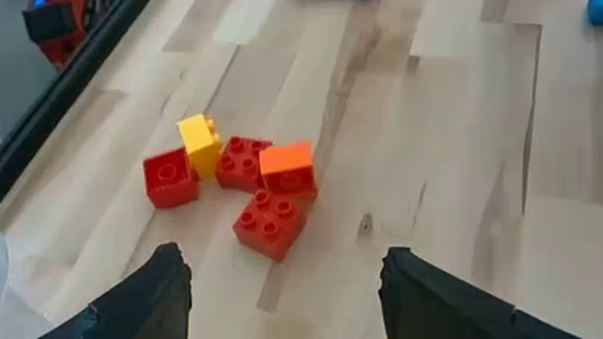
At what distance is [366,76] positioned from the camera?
377 millimetres

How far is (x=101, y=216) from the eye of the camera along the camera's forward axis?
0.332 meters

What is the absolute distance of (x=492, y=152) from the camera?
1.048ft

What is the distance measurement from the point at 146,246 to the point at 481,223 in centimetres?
20.9

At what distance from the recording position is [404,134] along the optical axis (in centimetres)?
33.9

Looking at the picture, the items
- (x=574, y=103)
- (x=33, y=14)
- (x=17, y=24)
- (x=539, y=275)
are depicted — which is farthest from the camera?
(x=17, y=24)

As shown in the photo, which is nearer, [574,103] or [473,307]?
[473,307]

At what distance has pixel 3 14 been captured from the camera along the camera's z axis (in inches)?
86.88

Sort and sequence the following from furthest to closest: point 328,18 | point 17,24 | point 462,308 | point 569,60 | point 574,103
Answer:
point 17,24, point 328,18, point 569,60, point 574,103, point 462,308

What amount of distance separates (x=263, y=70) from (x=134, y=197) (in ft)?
0.486

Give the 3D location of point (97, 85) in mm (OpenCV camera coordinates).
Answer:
(-187, -77, 422)

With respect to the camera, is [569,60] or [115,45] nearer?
[569,60]

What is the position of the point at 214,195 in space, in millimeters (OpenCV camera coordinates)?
(-61, 18, 329)

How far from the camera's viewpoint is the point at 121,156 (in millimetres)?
365

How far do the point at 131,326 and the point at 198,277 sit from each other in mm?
236

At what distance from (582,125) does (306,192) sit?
0.581ft

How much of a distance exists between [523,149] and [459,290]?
260mm

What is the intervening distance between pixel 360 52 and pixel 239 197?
15.8cm

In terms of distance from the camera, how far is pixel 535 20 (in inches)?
15.22

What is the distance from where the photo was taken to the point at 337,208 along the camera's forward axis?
0.310 metres

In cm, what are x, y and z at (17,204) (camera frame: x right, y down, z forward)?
(-22.2, 2.7, 35.0)

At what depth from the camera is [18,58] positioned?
77.02 inches

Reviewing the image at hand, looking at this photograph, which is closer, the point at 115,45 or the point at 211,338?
the point at 211,338
